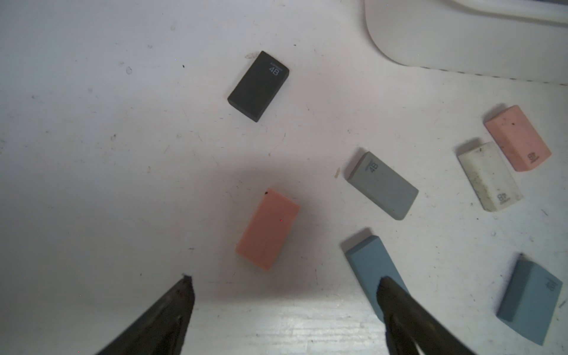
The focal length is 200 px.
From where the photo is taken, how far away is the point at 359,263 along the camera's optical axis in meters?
0.130

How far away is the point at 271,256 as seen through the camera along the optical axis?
5.00 inches

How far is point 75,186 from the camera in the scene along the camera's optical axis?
133mm

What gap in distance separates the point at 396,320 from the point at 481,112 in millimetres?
178

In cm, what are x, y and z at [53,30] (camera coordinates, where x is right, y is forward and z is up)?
(-17.0, 14.7, 9.9)

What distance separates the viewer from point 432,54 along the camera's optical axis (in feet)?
0.471

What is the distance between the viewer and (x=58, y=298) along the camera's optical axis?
12.3cm

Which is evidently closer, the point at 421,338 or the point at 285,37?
the point at 421,338

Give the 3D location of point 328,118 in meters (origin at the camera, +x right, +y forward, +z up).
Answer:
(0.035, 0.154, 0.040)

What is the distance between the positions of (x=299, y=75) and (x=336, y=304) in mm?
158

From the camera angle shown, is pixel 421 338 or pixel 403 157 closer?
pixel 421 338

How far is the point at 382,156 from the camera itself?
0.152 meters

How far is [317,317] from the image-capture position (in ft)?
0.434

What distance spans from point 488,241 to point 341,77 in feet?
0.529

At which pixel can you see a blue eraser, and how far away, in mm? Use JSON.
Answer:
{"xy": [367, 264], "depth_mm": 131}

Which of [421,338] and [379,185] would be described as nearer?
[421,338]

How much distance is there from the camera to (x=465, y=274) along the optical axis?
0.144 metres

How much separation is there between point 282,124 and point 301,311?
4.82 inches

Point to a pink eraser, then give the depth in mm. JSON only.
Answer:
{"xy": [267, 229], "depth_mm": 129}
